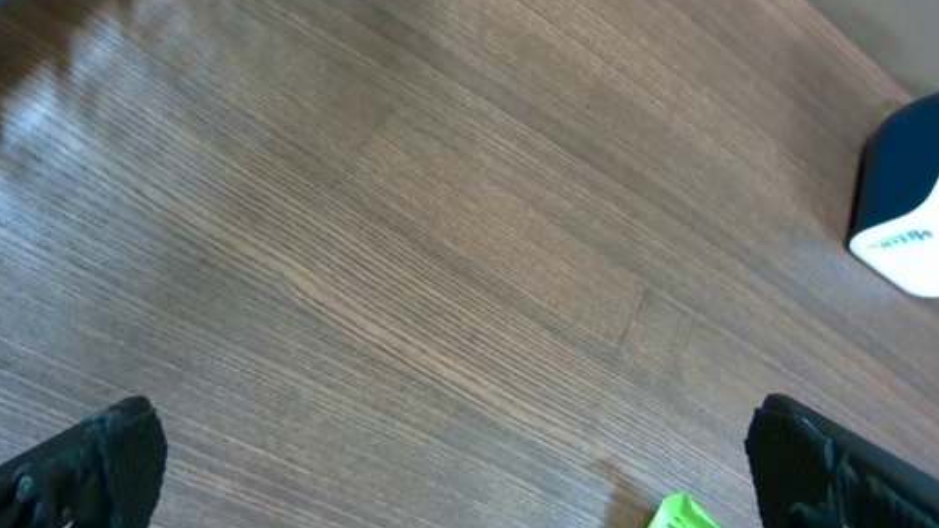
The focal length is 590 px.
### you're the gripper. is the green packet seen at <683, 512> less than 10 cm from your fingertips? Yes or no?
No.

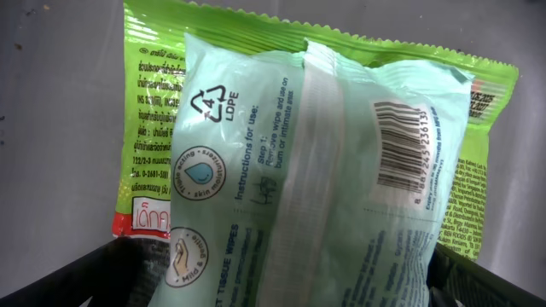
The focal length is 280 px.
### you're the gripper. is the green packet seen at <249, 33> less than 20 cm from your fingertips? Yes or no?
Yes.

